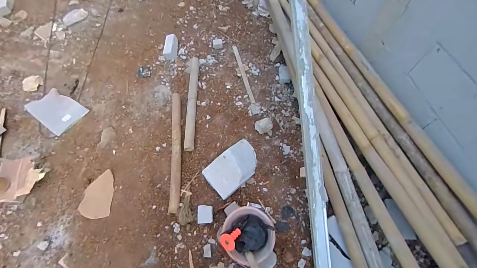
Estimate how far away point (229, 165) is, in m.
1.250
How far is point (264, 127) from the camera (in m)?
1.384
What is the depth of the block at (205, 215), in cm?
120.8
